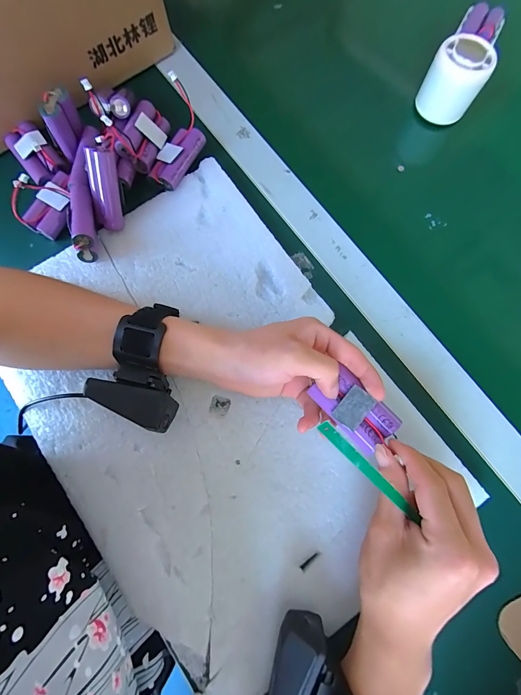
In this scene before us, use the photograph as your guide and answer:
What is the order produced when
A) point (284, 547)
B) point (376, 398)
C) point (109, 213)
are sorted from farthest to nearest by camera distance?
point (109, 213)
point (284, 547)
point (376, 398)

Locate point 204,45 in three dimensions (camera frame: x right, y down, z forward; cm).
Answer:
(-21.5, -116.4, 125.7)

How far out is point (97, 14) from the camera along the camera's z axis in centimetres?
30.2

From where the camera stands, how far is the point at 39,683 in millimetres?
170

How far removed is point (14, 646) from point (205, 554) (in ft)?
0.405

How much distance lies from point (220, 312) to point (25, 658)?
0.832 ft

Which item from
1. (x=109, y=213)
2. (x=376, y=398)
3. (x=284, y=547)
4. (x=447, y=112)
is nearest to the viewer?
(x=376, y=398)

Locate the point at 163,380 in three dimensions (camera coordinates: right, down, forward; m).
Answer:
(-0.077, 0.026, 0.258)

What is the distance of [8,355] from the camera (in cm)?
25.7

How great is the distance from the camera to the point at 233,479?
275mm

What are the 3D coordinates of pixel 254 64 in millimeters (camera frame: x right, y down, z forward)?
(-19, -870, 1001)

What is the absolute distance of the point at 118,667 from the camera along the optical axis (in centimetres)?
20.3

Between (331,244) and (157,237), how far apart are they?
6.82 inches

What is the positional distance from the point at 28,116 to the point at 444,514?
49.9 cm

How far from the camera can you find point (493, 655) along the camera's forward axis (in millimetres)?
256

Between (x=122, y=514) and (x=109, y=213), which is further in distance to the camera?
(x=109, y=213)

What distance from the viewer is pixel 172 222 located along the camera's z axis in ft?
1.055

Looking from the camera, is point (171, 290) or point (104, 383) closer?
point (104, 383)

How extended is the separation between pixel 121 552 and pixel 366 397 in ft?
0.752

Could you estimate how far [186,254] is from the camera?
0.315 meters

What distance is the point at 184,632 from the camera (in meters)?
0.250

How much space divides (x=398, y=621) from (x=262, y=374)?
17.0 centimetres

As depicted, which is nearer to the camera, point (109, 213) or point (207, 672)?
point (207, 672)
